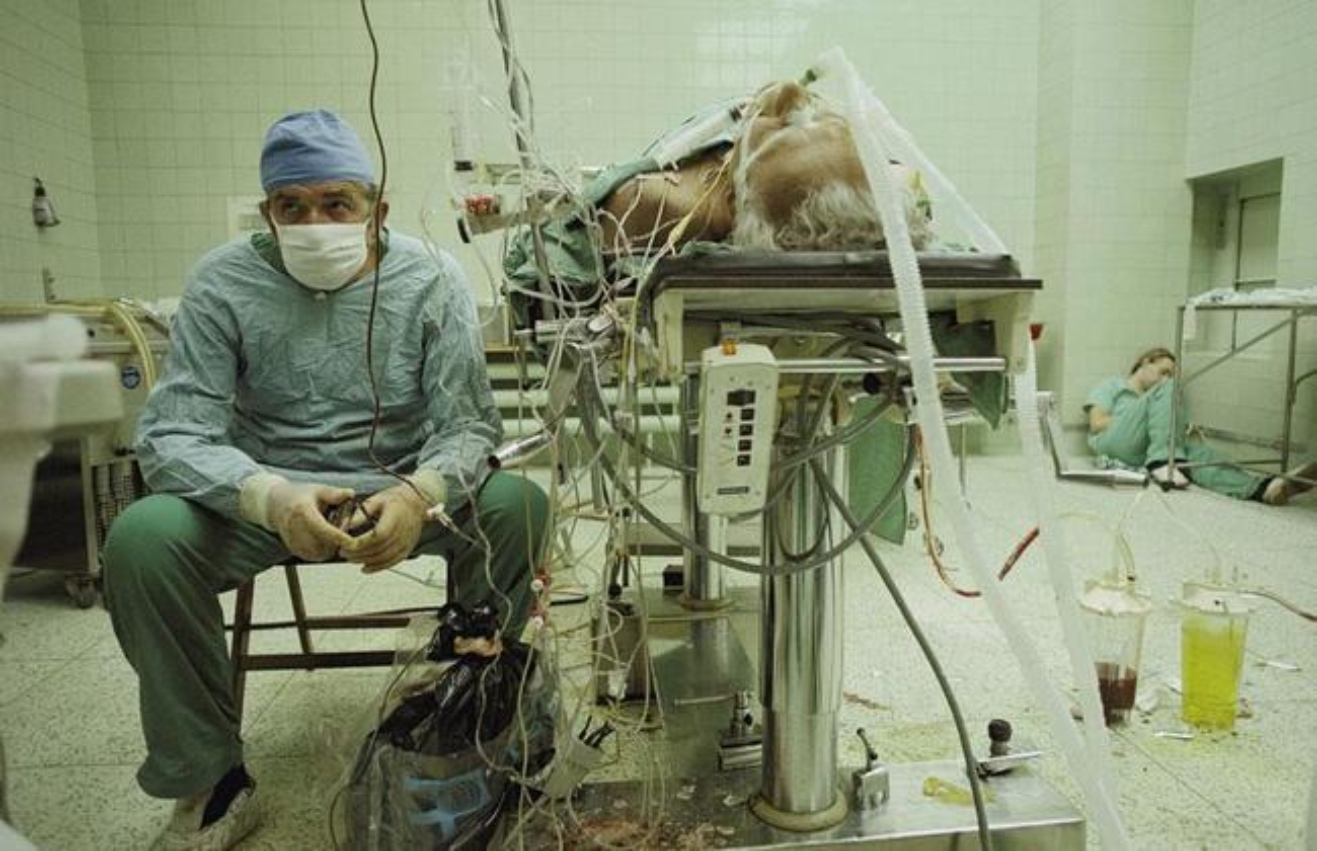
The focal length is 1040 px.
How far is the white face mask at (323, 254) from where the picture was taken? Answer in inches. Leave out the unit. 69.4
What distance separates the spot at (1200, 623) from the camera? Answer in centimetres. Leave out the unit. 187.0
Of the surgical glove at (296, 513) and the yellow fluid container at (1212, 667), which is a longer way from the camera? yellow fluid container
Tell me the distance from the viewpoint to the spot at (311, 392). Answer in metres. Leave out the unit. 1.806
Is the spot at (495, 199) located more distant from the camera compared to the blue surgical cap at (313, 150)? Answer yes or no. No.
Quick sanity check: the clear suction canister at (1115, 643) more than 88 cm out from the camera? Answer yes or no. Yes.
